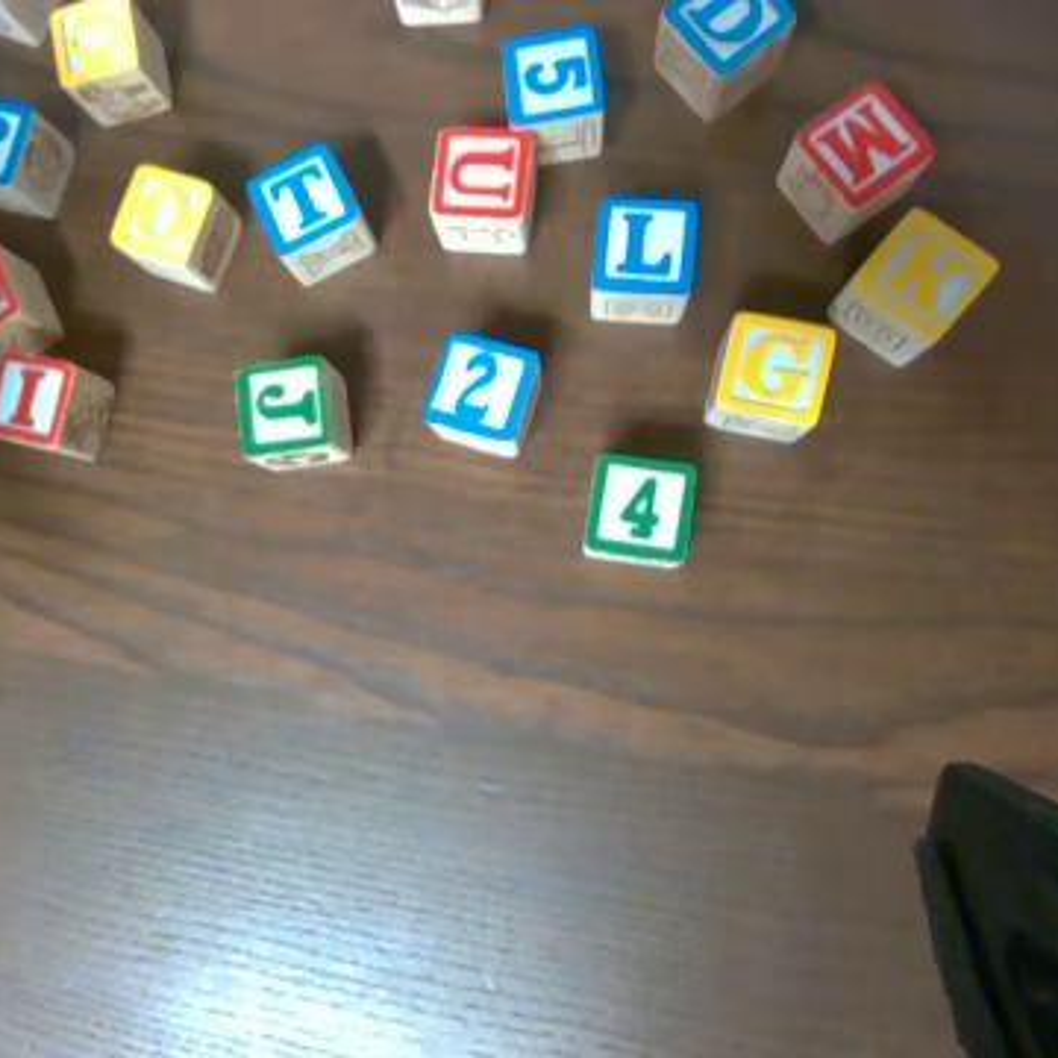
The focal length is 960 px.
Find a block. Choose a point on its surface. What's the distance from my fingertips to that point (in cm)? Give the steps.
Where the fingertips would meet: at (408, 875), depth: about 9.5 cm
Block: at (927, 274), depth: about 27.7 cm
Forward = object depth - fingertip depth = 27.7 - 9.5 = 18.2 cm
Right of the fingertips: about 15.1 cm
Down from the fingertips: about -10.8 cm
Distance = sqrt(forward^2 + right^2 + down^2) = sqrt(18.2^2 + 15.1^2 + (-10.8)^2) = 26.0 cm
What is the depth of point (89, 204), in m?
0.359
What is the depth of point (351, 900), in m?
0.320
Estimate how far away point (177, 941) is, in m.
0.329
